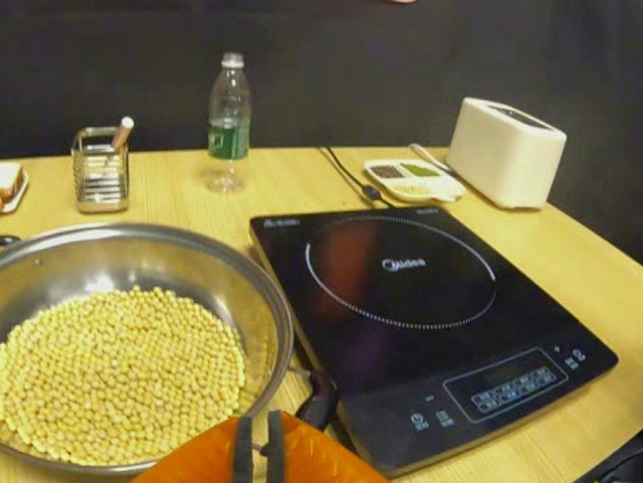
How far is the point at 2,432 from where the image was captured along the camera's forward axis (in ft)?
0.670

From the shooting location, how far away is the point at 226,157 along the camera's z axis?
613 millimetres

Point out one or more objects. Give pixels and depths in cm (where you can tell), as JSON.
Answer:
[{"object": "sectioned dish", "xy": [412, 179], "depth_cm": 71.9}, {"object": "pot", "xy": [108, 344], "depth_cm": 31.5}, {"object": "white toaster", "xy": [507, 150], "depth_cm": 65.2}, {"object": "bottle", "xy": [228, 121], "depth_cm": 58.5}, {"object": "cooktop", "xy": [426, 324], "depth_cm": 35.8}, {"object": "wire holder", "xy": [100, 171]}]

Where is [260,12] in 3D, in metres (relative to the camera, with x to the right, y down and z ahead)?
(-0.104, -0.497, 0.718)

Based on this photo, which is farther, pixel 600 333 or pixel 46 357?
pixel 600 333

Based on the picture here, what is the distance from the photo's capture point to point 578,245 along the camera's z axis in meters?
0.643

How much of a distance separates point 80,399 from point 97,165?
1.197ft

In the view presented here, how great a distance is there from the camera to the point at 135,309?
1.152ft

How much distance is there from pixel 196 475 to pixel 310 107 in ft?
2.858

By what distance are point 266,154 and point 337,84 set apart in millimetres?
242

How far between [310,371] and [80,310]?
0.686 feet

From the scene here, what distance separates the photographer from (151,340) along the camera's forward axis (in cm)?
32.6

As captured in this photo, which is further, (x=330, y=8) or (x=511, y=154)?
(x=330, y=8)

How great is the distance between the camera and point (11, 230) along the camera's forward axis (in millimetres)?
458

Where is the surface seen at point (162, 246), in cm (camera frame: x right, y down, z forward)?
(-14.3, 0.7, 37.1)

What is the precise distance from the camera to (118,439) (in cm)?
24.1

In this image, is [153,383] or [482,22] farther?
[482,22]

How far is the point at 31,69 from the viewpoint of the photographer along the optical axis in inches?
24.72
